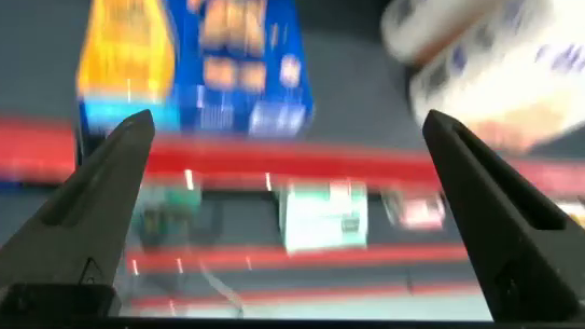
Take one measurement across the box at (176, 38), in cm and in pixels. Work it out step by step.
True size: about 14.5 cm
Edges: (86, 37), (300, 41)
Size in the image = sqrt((300 - 86)^2 + (41 - 37)^2) = 214 px
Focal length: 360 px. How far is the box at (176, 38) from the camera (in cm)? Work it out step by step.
Distance = focal length * true size / size in the image = 360 * 14.5 / 214 = 24.4 cm
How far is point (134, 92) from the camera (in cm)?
20.8
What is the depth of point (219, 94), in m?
0.23
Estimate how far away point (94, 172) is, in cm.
9.0
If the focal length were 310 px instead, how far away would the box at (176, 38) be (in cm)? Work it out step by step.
Distance = focal length * true size / size in the image = 310 * 14.5 / 214 = 21.0 cm
